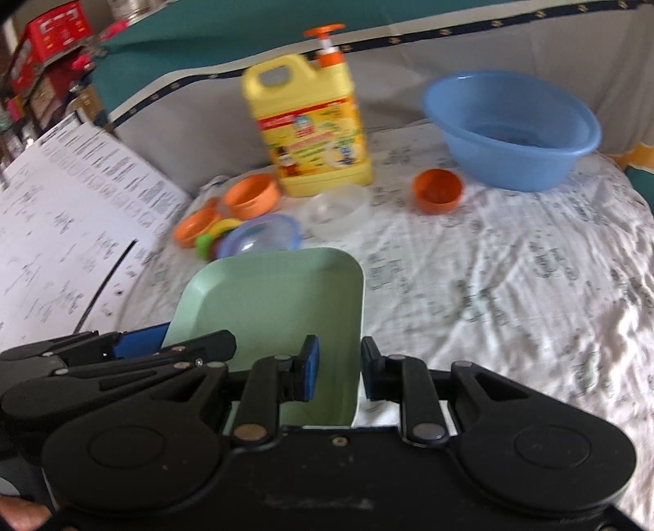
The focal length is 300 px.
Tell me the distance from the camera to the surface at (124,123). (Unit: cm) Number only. 57
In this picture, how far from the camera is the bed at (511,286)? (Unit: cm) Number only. 28
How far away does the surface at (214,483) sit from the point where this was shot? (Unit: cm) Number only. 4
